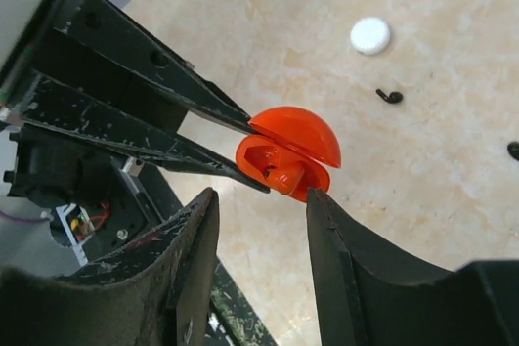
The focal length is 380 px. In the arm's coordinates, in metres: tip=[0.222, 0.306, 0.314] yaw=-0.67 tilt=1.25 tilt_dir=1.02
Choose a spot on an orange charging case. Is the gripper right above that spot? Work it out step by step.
Orange charging case: pixel (281, 155)
Where the gripper would land: (358, 252)
Error right in the picture ≈ 0.000 m
Error up in the picture ≈ 0.023 m
Picture right, in the arm's axes = (cos(yaw), sin(yaw)) = (cos(-0.67), sin(-0.67)) = (0.784, -0.621)
Picture up, in the arm's axes = (-sin(yaw), cos(yaw)) = (0.621, 0.784)
Move = error right × picture right + error up × picture up = 0.000 × (0.784, -0.621) + 0.023 × (0.621, 0.784) = (0.014, 0.018) m
Target = tip + move = (0.222, 0.306) + (0.014, 0.018) = (0.236, 0.324) m
Distance to move = √(0.014² + 0.018²) = 0.023 m
Lined up (within 0.02 m)? 0.023 ≥ 0.02, so no
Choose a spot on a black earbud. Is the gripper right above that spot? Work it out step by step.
Black earbud: pixel (514, 148)
Where the gripper would land: (358, 252)
Error right in the picture ≈ 0.169 m
Error up in the picture ≈ 0.098 m
Picture right, in the arm's axes = (cos(yaw), sin(yaw)) = (cos(-0.67), sin(-0.67)) = (0.784, -0.621)
Picture up, in the arm's axes = (-sin(yaw), cos(yaw)) = (0.621, 0.784)
Move = error right × picture right + error up × picture up = 0.169 × (0.784, -0.621) + 0.098 × (0.621, 0.784) = (0.193, -0.028) m
Target = tip + move = (0.222, 0.306) + (0.193, -0.028) = (0.415, 0.278) m
Distance to move = √(0.193² + (-0.028)²) = 0.195 m
Lined up (within 0.02 m)? 0.195 ≥ 0.02, so no
